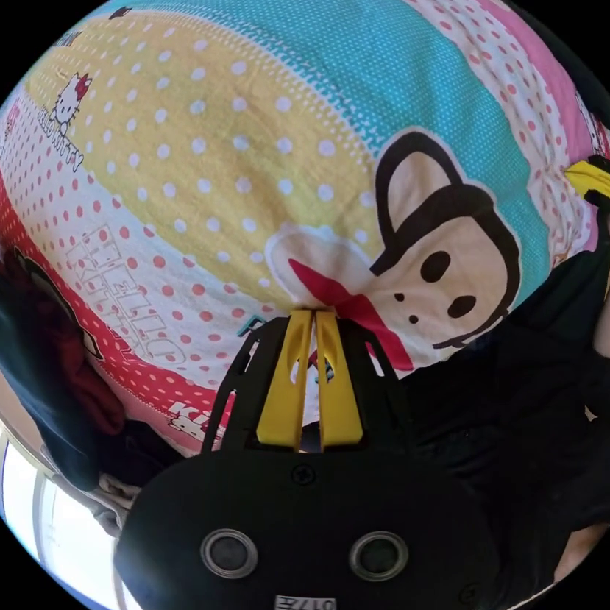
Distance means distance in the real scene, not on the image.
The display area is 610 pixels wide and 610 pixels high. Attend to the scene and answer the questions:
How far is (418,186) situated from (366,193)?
27 millimetres

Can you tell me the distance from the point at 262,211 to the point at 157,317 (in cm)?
9.5

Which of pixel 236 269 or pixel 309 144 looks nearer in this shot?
pixel 309 144

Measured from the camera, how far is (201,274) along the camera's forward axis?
0.340 ft

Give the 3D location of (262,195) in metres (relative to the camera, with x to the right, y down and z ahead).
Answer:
(-0.019, -0.049, 0.085)

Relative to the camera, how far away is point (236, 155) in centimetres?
7.5

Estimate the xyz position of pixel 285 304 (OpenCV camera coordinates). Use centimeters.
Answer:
(-1.1, 0.0, 11.6)

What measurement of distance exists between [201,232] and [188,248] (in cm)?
1.2

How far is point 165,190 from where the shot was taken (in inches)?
3.17

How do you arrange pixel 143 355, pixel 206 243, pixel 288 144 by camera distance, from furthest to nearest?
1. pixel 143 355
2. pixel 206 243
3. pixel 288 144

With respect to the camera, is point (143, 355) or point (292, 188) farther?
point (143, 355)

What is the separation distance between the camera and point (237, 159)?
0.076 meters

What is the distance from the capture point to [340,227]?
9.5 centimetres

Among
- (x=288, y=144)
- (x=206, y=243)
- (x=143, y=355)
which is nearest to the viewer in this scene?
(x=288, y=144)

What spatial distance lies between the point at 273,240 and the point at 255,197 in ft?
0.071

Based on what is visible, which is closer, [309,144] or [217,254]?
[309,144]

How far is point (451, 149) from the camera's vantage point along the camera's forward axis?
0.229ft

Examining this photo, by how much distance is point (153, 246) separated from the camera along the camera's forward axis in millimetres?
95

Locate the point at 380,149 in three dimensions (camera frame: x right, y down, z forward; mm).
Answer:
(33, -70, 75)

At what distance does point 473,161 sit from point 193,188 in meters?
0.142

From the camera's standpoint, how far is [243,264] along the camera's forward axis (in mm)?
102

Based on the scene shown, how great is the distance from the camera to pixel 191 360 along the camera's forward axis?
0.135 metres

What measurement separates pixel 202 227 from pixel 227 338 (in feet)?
0.227
